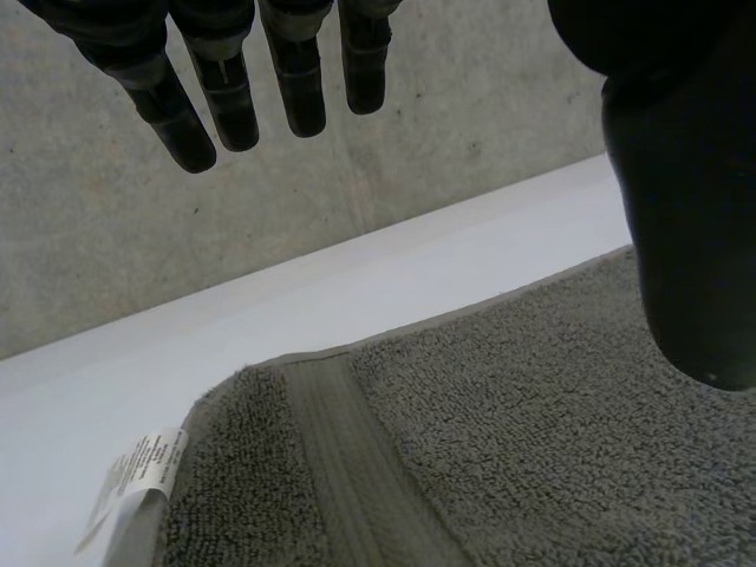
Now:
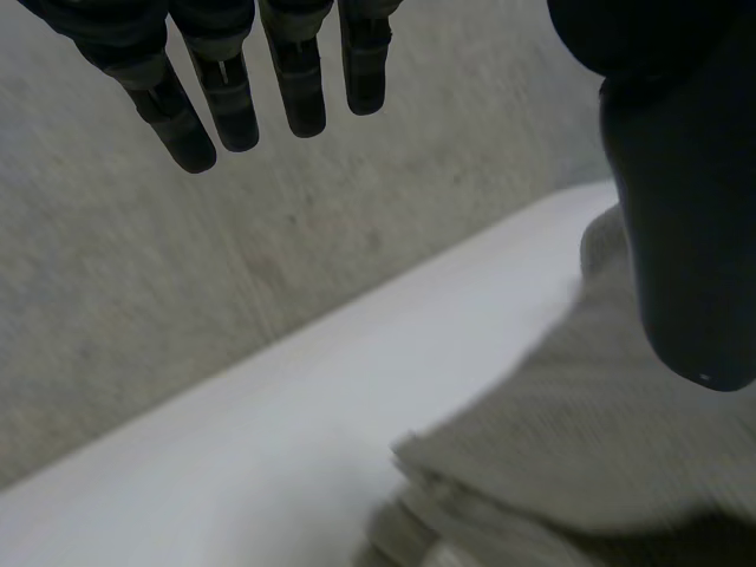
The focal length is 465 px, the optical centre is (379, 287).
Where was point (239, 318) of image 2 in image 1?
[334, 203]
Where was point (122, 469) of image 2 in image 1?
[225, 313]
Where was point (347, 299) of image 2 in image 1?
[438, 204]
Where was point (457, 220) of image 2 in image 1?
[561, 143]
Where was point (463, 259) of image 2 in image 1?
[563, 181]
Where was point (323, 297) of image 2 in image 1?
[415, 197]
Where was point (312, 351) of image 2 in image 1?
[403, 242]
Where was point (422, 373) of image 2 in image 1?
[523, 268]
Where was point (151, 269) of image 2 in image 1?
[261, 140]
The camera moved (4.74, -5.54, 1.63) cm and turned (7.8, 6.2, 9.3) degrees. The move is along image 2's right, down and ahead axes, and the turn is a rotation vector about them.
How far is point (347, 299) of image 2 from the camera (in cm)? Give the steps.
Same point in image 1: (438, 204)
Lens distortion: small
Without the rotation = (438, 204) rotated by (-7.8, -6.2, -9.3) degrees = (378, 264)
Shift in y = 264 - 299 = -35 px
Pixels from centre = 264 - 287 = -23 px
Depth = (focal length * move down - pixels from centre * move ahead) / shift = (465 * (-5.54) - (-23) * 1.63) / (-35) = (-2576.1 - (-37.49)) / (-35) = -2538.61 / (-35) = 72.5 cm
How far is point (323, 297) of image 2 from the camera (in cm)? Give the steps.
Same point in image 1: (415, 197)
Lens distortion: small
Without the rotation = (415, 197) rotated by (-7.8, -6.2, -9.3) degrees = (355, 261)
Shift in y = 261 - 297 = -36 px
Pixels from centre = 261 - 287 = -26 px
Depth = (focal length * move down - pixels from centre * move ahead) / shift = (465 * (-5.54) - (-26) * 1.63) / (-36) = (-2576.1 - (-42.38)) / (-36) = -2533.72 / (-36) = 70.4 cm
